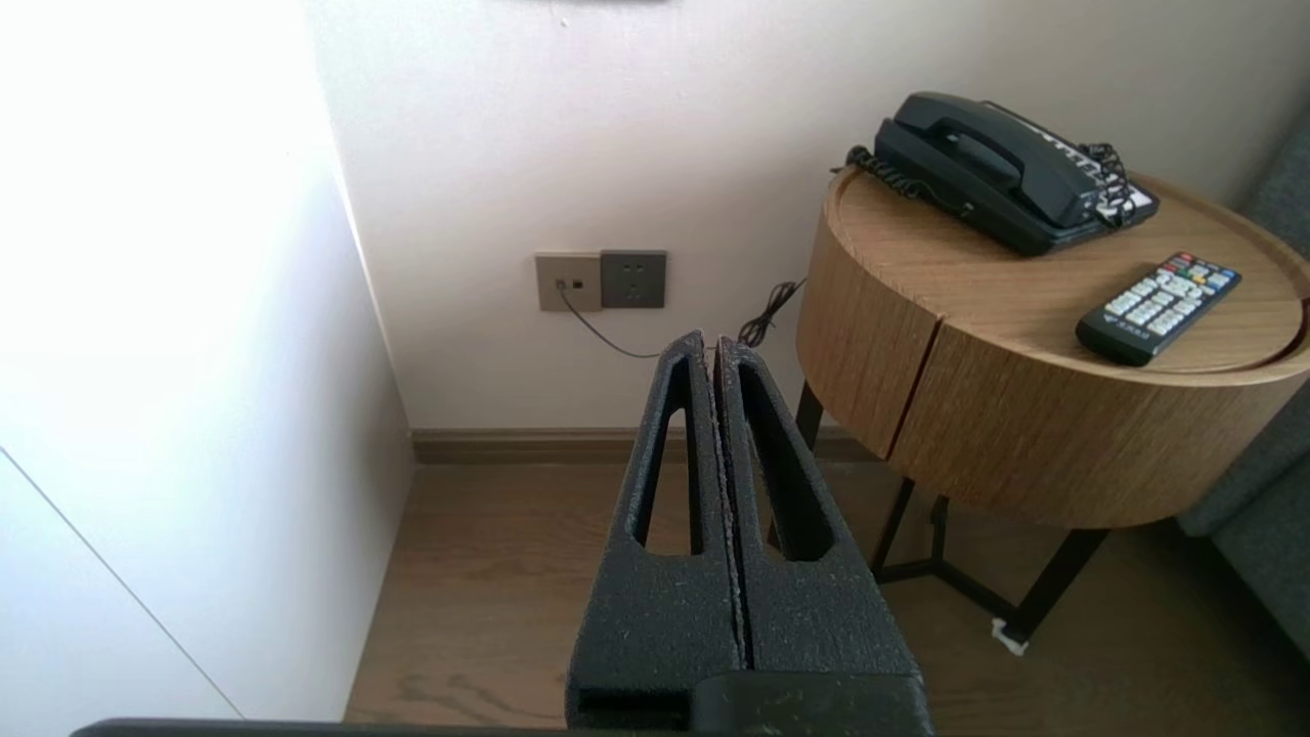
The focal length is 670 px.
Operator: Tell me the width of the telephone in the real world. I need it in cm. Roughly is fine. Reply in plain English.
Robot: The estimated width of the telephone is 10 cm.
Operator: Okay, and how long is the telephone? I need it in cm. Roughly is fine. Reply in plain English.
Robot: End to end, the telephone spans about 24 cm.
